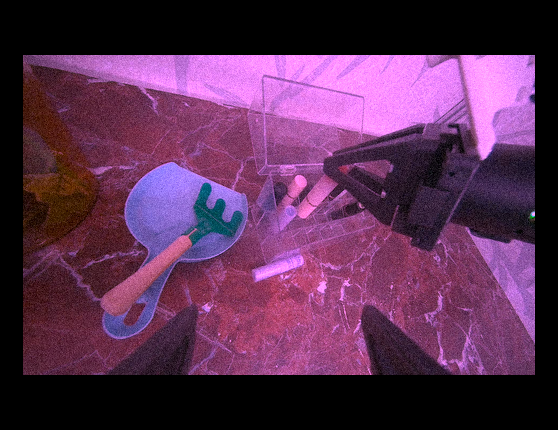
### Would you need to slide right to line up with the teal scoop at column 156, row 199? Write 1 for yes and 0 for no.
0

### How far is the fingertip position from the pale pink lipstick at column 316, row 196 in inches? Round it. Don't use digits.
Six inches.

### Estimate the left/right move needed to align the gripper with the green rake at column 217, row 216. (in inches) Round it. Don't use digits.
Three inches to the left.

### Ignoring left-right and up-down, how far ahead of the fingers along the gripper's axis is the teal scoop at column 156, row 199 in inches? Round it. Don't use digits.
Seven inches.

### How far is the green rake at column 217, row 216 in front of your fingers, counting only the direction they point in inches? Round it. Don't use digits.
Seven inches.

